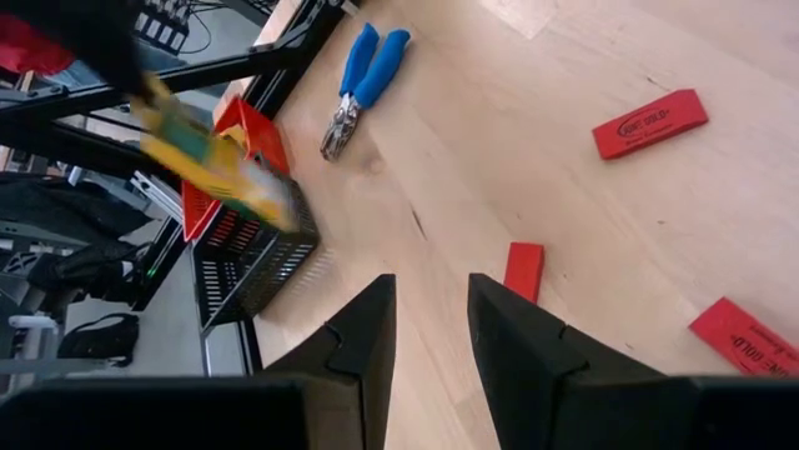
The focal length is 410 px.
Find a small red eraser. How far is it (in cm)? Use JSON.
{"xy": [672, 114], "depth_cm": 20.4}
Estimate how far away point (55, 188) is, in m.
2.063
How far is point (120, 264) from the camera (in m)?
0.644
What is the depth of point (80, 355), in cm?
280.2
